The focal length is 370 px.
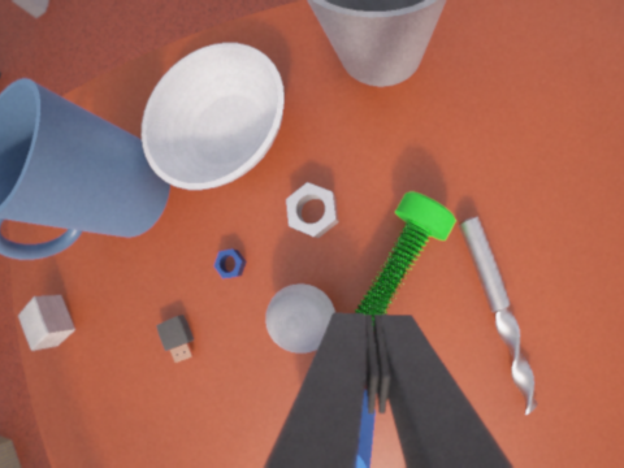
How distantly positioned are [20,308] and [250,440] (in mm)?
243

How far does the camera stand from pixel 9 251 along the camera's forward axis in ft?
0.557

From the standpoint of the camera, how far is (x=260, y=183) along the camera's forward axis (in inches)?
8.68

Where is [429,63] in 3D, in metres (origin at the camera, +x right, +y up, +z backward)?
(0.073, 0.108, -0.207)

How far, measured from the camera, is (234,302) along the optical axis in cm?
21.7

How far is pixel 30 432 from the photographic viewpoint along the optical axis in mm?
1284

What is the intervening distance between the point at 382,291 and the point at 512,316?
76mm

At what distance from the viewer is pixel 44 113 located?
0.416 ft

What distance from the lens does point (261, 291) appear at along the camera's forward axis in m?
0.214

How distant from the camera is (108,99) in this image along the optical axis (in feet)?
0.838

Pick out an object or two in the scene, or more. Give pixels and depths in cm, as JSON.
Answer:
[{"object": "bowl", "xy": [212, 116], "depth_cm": 22.8}, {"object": "cup", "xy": [378, 35], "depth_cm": 14.6}, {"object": "nut", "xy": [238, 263], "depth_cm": 21.0}, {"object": "bolt", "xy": [407, 248], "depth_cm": 17.9}, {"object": "plug", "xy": [176, 337], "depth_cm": 21.4}, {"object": "ball", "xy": [298, 317], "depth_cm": 17.2}]

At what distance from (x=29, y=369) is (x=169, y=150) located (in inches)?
9.77

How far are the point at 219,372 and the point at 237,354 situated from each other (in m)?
0.019

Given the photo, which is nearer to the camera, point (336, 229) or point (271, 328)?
point (271, 328)

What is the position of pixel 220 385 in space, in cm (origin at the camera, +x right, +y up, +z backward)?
(-5.9, -9.5, -21.4)

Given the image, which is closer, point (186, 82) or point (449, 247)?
point (449, 247)

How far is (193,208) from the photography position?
228 millimetres
